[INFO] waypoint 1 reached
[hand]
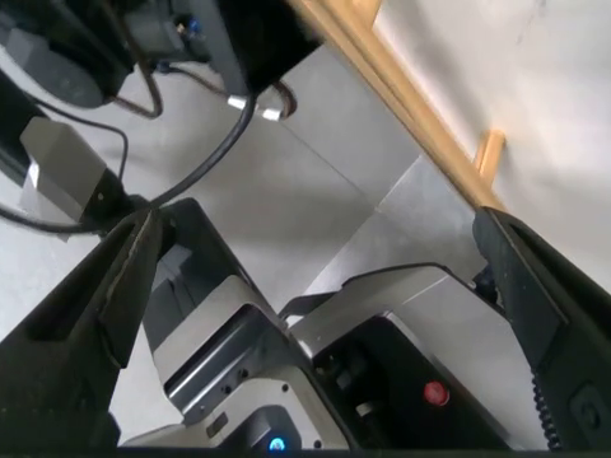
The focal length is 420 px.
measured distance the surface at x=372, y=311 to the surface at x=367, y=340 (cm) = 5.8
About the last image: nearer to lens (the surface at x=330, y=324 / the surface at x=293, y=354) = surface at x=293, y=354
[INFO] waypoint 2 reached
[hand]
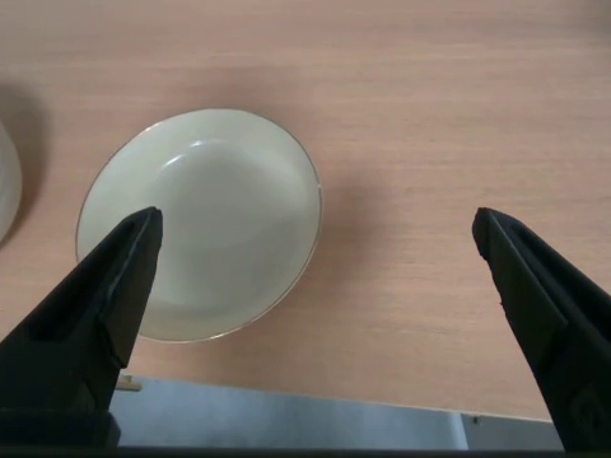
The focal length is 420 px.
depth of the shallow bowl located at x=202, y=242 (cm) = 24.6
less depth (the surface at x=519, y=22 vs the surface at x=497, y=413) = surface at x=497, y=413
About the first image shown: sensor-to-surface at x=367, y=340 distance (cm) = 79.0
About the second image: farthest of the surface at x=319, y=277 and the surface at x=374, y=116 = surface at x=374, y=116
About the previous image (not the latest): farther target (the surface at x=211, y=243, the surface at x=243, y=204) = surface at x=243, y=204
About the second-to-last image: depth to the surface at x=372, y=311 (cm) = 78.2
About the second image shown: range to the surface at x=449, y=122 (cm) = 27.2
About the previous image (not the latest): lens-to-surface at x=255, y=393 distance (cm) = 54.4
